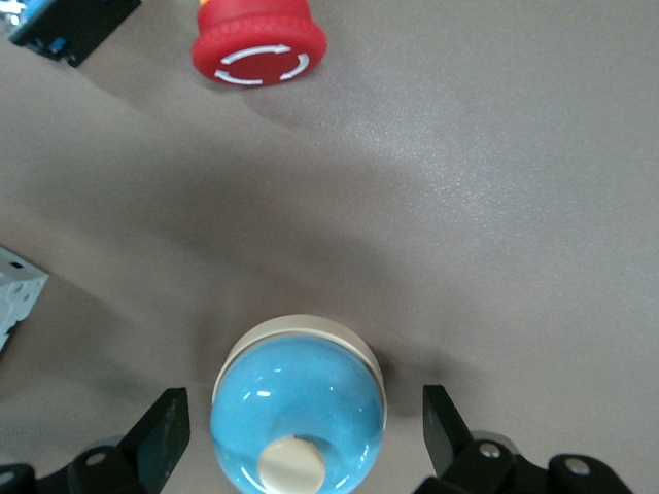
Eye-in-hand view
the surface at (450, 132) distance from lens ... 0.135 metres
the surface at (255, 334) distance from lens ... 0.142 metres
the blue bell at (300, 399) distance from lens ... 0.117 metres
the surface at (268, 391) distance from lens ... 0.118 metres
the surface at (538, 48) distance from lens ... 0.130 metres
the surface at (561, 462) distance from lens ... 0.097 metres
